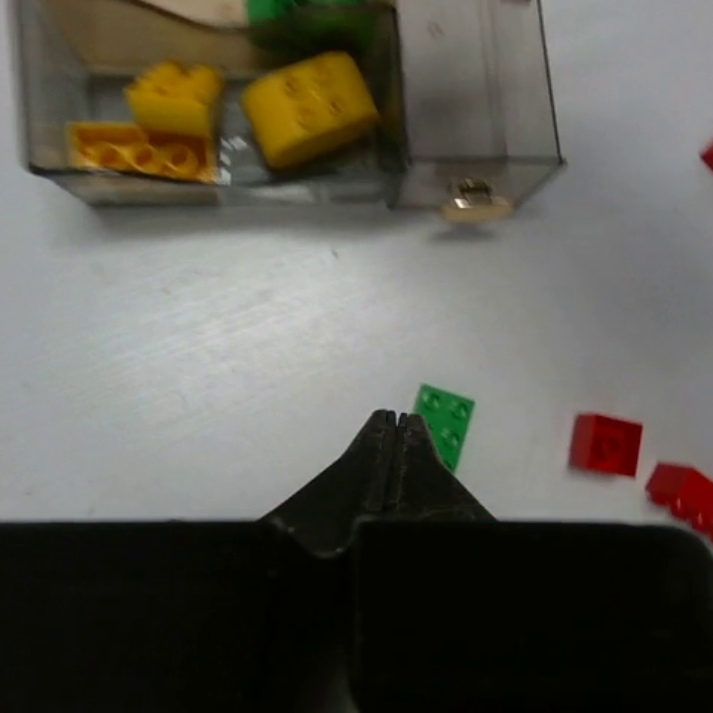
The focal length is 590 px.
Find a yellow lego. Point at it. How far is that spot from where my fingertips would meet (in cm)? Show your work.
Where the fingertips would meet: at (398, 427), depth ≈ 14.9 cm
Yellow lego: at (309, 107), depth ≈ 27.9 cm
Ahead = object depth - fingertip depth = 27.9 - 14.9 = 13.0 cm
Right of the fingertips ≈ -4.7 cm
Down from the fingertips ≈ -13.9 cm
Straight-line distance = √(ahead² + right² + down²) = √(13.0² + (-4.7)² + (-13.9)²) = 19.6 cm
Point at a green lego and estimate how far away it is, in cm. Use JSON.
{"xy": [449, 412], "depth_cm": 31.8}
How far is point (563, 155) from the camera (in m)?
0.359
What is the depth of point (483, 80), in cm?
35.2
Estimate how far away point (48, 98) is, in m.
0.250
